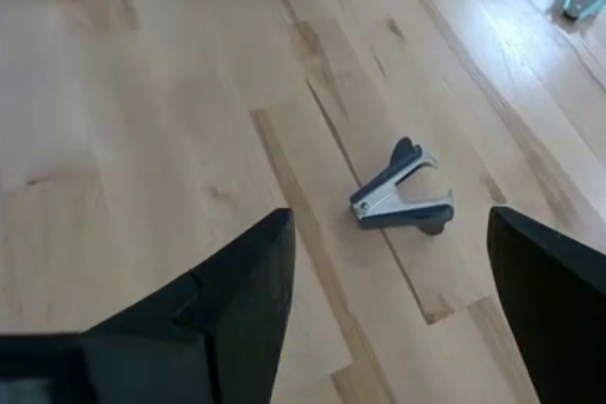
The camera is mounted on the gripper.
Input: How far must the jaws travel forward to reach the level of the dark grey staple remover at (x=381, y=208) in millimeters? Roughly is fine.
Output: 142 mm.
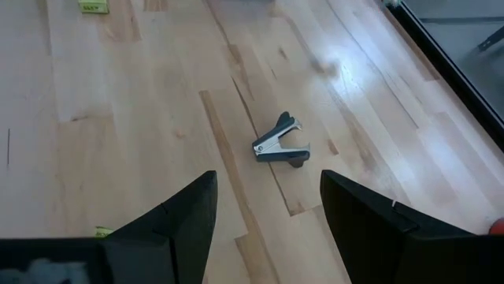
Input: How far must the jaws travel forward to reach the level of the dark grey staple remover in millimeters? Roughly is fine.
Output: 136 mm.
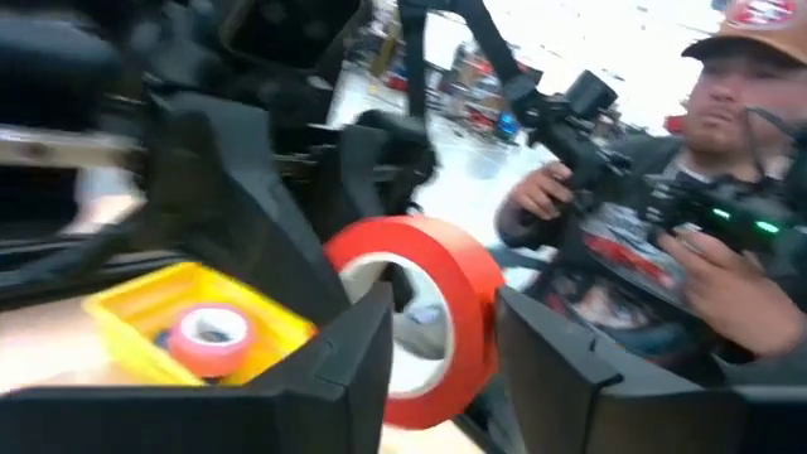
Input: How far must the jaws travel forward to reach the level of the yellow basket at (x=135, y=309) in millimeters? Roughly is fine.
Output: 185 mm.
